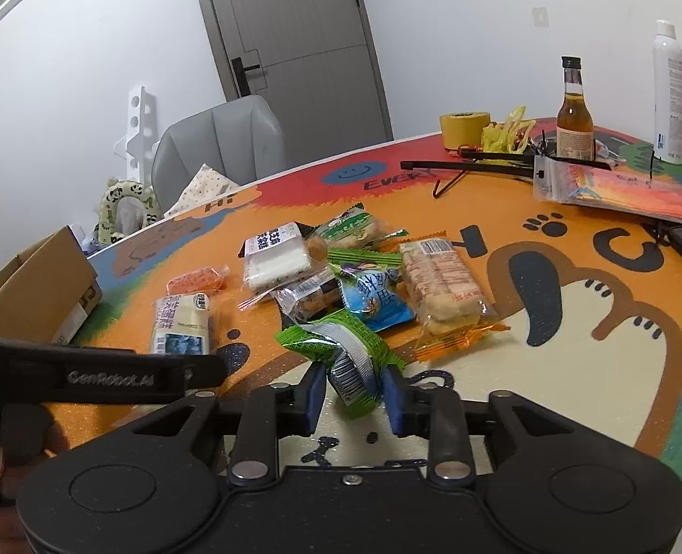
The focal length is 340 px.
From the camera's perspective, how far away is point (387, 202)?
0.367 m

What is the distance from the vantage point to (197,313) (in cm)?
22.0

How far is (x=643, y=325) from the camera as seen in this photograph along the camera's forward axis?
14.9cm

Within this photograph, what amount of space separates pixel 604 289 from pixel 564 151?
256 millimetres

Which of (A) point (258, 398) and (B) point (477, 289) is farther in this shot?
(B) point (477, 289)

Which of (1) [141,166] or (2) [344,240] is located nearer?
(2) [344,240]

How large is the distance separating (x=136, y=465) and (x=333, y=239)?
0.237m

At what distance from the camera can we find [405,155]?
0.506m

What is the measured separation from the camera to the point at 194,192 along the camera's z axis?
1.015m

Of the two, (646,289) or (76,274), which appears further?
(76,274)

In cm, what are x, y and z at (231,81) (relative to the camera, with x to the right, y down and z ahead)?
(-60.9, -108.5, 162.9)

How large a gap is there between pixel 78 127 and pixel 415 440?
2293mm

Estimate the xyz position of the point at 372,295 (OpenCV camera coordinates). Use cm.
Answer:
(1.8, 1.0, 19.7)

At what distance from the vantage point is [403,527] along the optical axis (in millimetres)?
42

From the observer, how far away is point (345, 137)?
6.397 ft

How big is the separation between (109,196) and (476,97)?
169.9cm

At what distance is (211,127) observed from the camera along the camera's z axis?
1038mm

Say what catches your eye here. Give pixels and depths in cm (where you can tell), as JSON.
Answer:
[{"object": "white spray bottle", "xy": [668, 94]}, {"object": "brown bottle", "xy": [574, 117], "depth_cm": 31.8}, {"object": "flat orange pouch", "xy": [620, 186], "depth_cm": 24.6}, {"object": "blue packet", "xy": [375, 302], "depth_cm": 19.5}, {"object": "yellow tape roll", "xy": [465, 129], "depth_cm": 45.1}, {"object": "green snack packet", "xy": [347, 357], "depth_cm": 12.8}]
